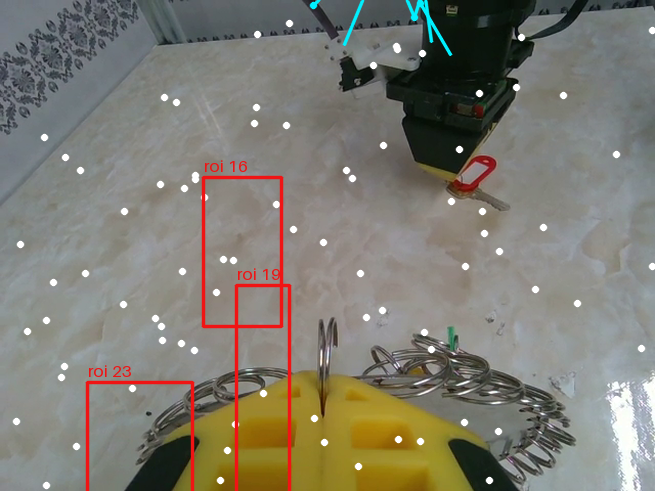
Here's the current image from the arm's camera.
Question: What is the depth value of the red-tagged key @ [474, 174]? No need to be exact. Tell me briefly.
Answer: It's roughly 34cm from the lens.

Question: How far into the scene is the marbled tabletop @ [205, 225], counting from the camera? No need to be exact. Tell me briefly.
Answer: 39cm, roughly.

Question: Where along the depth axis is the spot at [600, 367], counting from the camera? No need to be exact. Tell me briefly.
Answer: Roughly 24cm.

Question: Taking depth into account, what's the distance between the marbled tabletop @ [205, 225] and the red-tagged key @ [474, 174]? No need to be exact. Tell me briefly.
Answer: Looks like 25cm.

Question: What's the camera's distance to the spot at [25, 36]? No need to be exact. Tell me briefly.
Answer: Maybe 53cm.

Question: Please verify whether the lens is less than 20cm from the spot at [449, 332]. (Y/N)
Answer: N

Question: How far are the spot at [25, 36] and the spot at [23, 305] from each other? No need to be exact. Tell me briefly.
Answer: 39cm

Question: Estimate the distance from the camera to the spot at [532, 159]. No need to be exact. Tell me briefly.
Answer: Roughly 35cm from the viewpoint.

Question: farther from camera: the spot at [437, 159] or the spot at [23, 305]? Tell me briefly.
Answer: That's the spot at [23, 305].

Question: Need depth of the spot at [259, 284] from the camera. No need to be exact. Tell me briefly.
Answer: Somewhere near 33cm.

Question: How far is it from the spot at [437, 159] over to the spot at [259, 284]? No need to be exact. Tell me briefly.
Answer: My estimate is 17cm.

